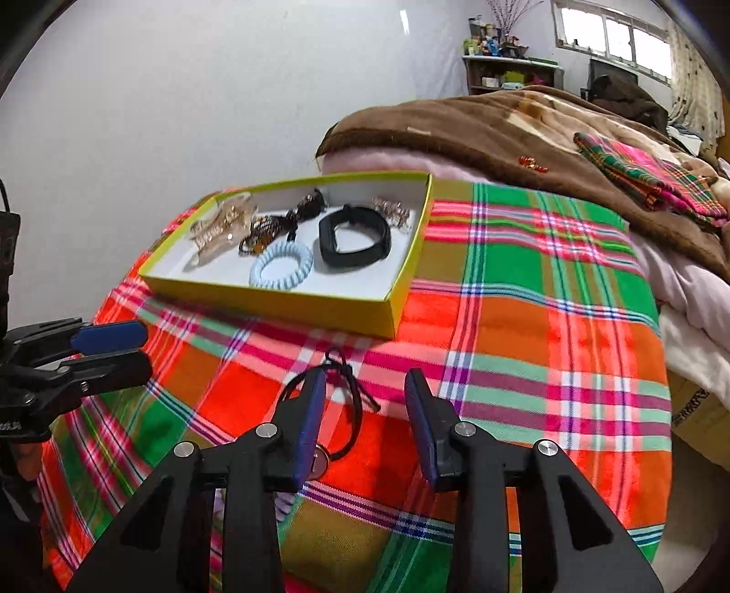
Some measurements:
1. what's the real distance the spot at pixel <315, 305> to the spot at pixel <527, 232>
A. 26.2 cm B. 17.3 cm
B. 17.3 cm
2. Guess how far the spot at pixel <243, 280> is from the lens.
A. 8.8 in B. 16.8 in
A. 8.8 in
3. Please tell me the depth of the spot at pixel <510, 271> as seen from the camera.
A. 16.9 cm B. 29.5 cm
A. 16.9 cm
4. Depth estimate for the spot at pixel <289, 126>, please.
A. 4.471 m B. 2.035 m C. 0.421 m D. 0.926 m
D. 0.926 m
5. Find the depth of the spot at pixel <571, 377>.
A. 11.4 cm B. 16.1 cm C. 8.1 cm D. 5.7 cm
A. 11.4 cm
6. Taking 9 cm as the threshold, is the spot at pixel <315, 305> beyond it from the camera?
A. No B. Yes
B. Yes
